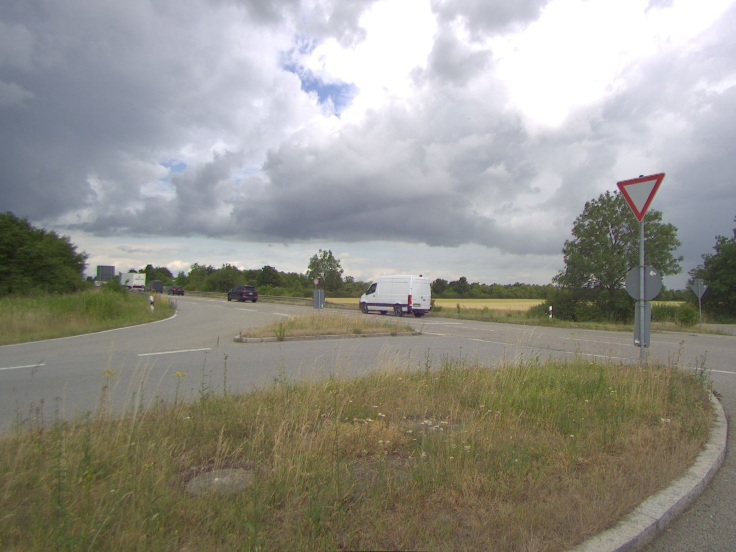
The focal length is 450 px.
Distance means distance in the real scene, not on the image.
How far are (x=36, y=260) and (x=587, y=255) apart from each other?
3825 centimetres

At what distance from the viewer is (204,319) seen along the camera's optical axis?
18230mm

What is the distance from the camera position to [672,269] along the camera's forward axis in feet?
92.8

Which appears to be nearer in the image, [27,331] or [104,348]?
[104,348]

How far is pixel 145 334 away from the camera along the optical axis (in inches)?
520

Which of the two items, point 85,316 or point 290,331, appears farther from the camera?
point 85,316

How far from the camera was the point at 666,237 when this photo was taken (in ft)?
92.1

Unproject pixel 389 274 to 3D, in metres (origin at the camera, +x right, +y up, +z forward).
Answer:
(1.47, 0.08, 30.11)

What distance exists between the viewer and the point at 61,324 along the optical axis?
1728 centimetres

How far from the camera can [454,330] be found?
15.2 m

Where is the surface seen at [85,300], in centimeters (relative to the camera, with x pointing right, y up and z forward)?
(-1206, -99, 1978)

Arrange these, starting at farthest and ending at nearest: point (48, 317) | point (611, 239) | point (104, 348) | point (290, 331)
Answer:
point (611, 239), point (48, 317), point (290, 331), point (104, 348)

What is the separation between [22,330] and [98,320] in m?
2.14

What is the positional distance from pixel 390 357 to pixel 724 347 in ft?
35.1

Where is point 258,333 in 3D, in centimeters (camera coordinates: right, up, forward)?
(-296, -149, 1239)

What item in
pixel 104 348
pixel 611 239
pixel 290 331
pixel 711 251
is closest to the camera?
pixel 104 348

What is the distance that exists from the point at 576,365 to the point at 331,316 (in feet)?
32.3

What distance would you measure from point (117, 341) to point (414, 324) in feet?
33.4

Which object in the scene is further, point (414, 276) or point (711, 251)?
point (711, 251)

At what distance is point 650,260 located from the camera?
27924 mm

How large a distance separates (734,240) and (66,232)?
54471 mm

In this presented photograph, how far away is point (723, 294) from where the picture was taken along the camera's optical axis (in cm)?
3638

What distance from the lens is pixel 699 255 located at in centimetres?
3847
